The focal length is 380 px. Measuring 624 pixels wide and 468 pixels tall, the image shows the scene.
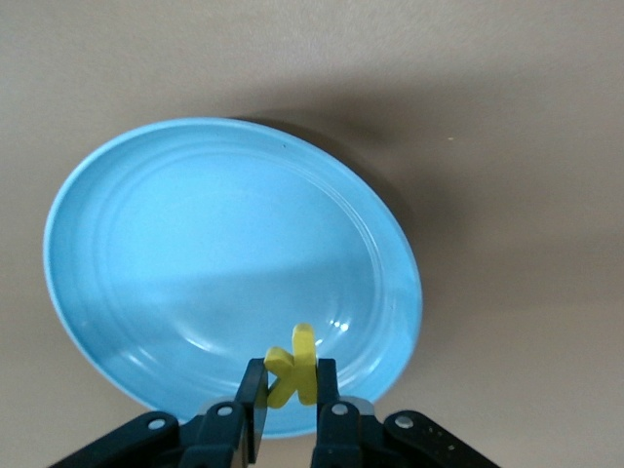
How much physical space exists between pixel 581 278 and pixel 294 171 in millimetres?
165

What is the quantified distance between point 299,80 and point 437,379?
0.196 meters

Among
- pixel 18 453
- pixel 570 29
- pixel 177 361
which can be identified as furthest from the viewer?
pixel 18 453

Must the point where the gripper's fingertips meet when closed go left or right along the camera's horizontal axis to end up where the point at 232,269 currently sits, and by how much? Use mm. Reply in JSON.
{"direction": "left", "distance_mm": 35}

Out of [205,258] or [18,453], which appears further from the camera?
[18,453]

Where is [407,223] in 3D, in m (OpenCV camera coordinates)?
(0.048, -0.008, 0.197)

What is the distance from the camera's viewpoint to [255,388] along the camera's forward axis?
0.135 m

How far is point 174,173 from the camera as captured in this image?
18.5 cm

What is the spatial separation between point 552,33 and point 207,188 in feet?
0.553

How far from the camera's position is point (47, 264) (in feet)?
0.628

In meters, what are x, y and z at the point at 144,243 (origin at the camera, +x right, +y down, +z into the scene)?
(-0.093, 0.003, 0.206)

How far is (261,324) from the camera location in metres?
0.221

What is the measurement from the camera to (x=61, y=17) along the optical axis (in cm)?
16.8

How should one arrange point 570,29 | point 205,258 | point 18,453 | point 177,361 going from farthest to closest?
1. point 18,453
2. point 177,361
3. point 205,258
4. point 570,29

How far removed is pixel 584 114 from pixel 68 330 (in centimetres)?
28.4

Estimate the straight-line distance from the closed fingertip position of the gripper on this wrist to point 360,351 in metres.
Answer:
0.063

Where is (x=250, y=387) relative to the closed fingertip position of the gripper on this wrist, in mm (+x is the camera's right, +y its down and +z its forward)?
(-13, -9, -29)

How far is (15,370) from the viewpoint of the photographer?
26.7 centimetres

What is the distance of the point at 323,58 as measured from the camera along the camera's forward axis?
0.168 m

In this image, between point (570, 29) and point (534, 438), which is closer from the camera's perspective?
point (570, 29)

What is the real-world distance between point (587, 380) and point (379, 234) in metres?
0.173

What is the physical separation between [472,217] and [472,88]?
0.063 meters

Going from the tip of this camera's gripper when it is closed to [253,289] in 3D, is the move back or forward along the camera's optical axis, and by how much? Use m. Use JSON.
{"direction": "forward", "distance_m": 0.048}

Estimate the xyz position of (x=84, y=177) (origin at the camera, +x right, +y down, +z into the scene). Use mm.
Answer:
(-107, -28, 174)

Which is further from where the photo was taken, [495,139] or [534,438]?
[534,438]

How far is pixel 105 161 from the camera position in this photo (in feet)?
0.566

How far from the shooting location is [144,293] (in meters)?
0.219
